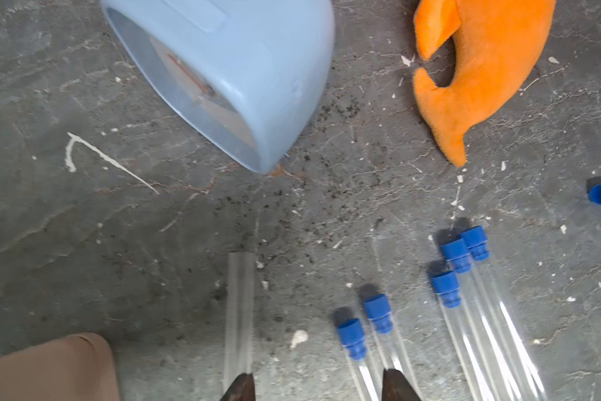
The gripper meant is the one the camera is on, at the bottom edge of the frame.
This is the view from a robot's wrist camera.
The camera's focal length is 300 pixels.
Prompt: Straight-line distance, gripper fingertips to the test tube at pixel [378, 310] in cm? Leave out the unit.
Response: 9.7

Prompt: Seen from my wrist camera, is the pale blue alarm clock above or below my line, and how far in cm?
Response: up by 9.6

Prompt: What's the left-right separation from the fingertips to the pale blue alarm clock in cm?
Response: left by 3.5

